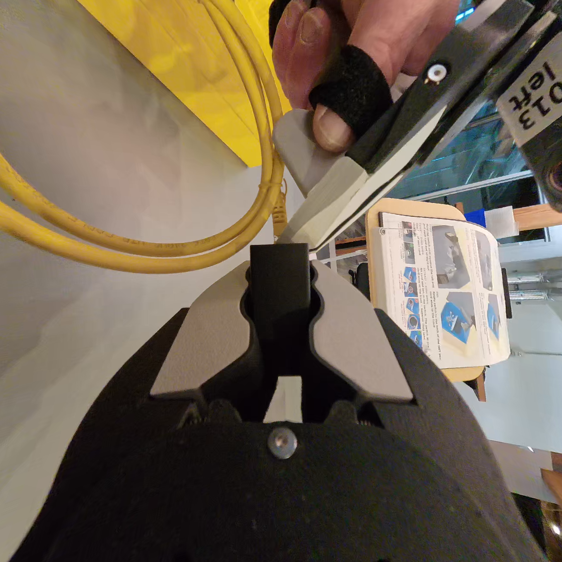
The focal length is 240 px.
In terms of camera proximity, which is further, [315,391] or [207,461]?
[315,391]

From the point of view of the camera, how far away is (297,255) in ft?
0.300

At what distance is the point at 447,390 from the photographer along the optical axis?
6.4 cm

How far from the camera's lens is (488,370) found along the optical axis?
368.3 cm

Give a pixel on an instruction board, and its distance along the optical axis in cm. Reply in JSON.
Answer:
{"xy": [426, 289], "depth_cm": 43.7}

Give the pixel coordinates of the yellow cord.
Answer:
[152,248]

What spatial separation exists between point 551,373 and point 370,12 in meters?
5.206

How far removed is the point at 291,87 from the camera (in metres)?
0.133

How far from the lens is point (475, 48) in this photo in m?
0.082

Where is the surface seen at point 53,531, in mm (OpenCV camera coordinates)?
(-39, 43, 41)

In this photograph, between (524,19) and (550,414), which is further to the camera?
(550,414)

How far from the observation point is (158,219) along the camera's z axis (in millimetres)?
241

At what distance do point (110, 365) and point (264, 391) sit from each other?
0.550ft

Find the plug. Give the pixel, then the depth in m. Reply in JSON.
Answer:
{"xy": [279, 212], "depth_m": 0.124}

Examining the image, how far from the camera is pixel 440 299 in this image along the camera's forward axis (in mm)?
441

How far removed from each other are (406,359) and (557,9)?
0.160 m

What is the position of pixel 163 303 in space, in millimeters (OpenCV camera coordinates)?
(-118, 22, 237)

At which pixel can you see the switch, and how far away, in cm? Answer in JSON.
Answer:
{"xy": [279, 273], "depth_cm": 9.2}

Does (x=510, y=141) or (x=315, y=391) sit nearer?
(x=315, y=391)

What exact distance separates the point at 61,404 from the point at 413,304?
0.471 m

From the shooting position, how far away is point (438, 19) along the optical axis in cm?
10.1
